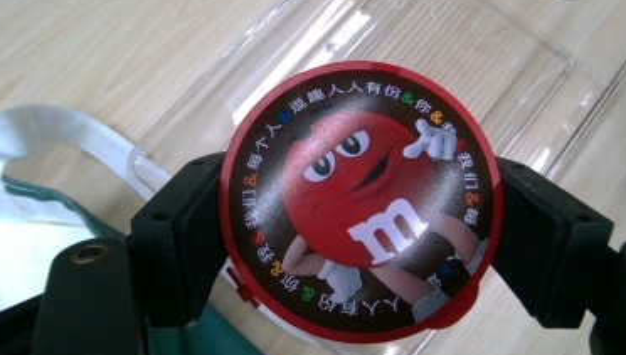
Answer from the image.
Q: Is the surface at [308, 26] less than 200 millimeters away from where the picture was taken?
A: No
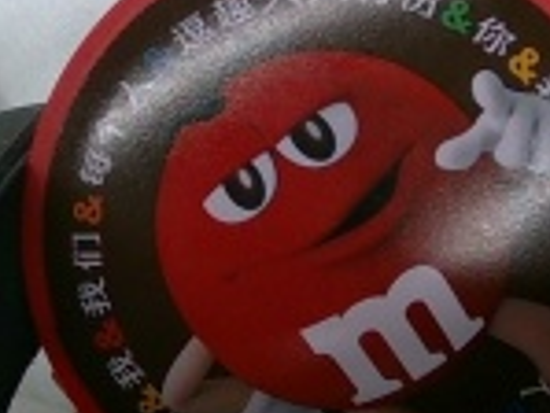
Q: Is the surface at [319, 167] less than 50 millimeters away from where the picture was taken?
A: No
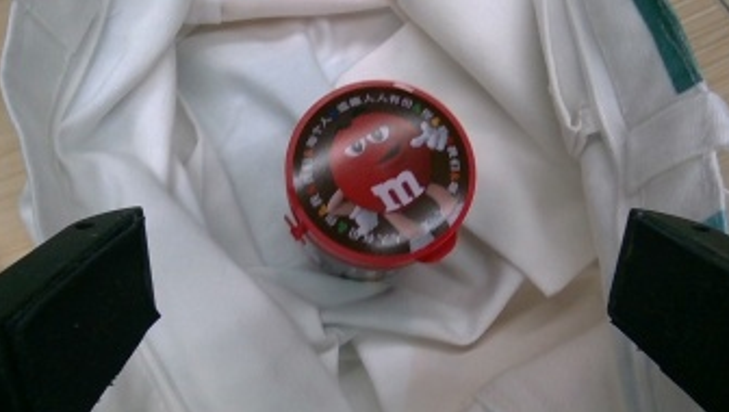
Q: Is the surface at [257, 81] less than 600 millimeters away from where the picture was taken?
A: Yes
